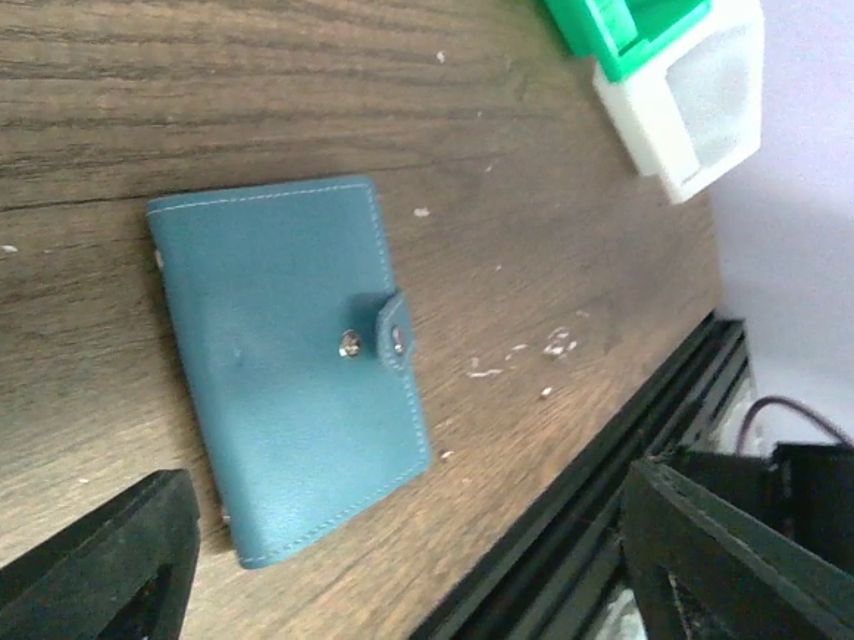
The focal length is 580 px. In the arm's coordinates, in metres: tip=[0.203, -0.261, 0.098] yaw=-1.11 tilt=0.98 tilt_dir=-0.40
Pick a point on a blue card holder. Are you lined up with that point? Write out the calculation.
Blue card holder: at (288, 309)
Going straight down, the gripper lands at: (158, 453)
Error right in the image: about 0.029 m
Error up in the image: about 0.039 m
Image right, in the arm's axes = (cos(yaw), sin(yaw)) = (cos(-1.11), sin(-1.11)) = (0.445, -0.896)
Image up, in the arm's axes = (-sin(yaw), cos(yaw)) = (0.896, 0.445)
Move = error right * image right + error up * image up = 0.029 * (0.445, -0.896) + 0.039 * (0.896, 0.445) = (0.048, -0.009) m
Goal = tip + move = (0.203, -0.261) + (0.048, -0.009) = (0.251, -0.270) m
Distance to move = sqrt(0.048^2 + (-0.009)^2) = 0.049 m
Lined up (within 0.02 m)? 0.049 >= 0.02, so no
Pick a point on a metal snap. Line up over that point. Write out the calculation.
Metal snap: at (350, 345)
Going straight down, the gripper lands at: (158, 453)
Error right in the image: about 0.050 m
Error up in the image: about 0.030 m
Image right, in the arm's axes = (cos(yaw), sin(yaw)) = (cos(-1.11), sin(-1.11)) = (0.445, -0.896)
Image up, in the arm's axes = (-sin(yaw), cos(yaw)) = (0.896, 0.445)
Move = error right * image right + error up * image up = 0.050 * (0.445, -0.896) + 0.030 * (0.896, 0.445) = (0.049, -0.031) m
Goal = tip + move = (0.203, -0.261) + (0.049, -0.031) = (0.252, -0.292) m
Distance to move = sqrt(0.049^2 + (-0.031)^2) = 0.058 m
Lined up before the move (within 0.02 m)? 0.058 >= 0.02, so no
